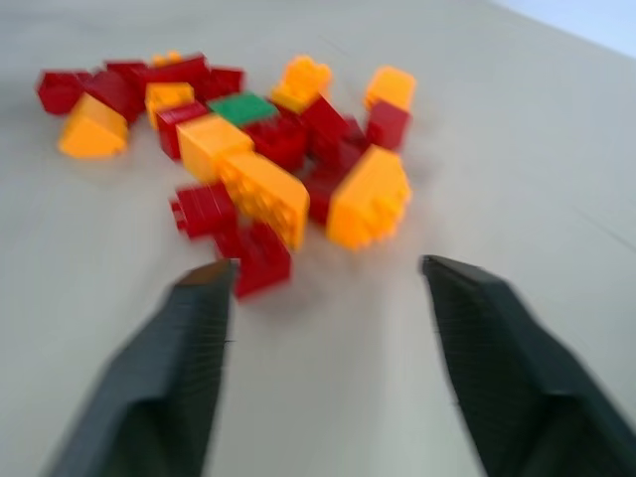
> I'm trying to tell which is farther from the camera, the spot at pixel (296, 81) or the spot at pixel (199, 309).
The spot at pixel (296, 81) is further away.
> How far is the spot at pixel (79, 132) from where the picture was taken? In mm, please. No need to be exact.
236 millimeters, roughly.
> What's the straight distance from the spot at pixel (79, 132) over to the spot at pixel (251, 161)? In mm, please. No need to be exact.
Approximately 112 millimeters.
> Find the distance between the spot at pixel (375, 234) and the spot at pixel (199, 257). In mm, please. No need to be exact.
They're about 96 millimeters apart.
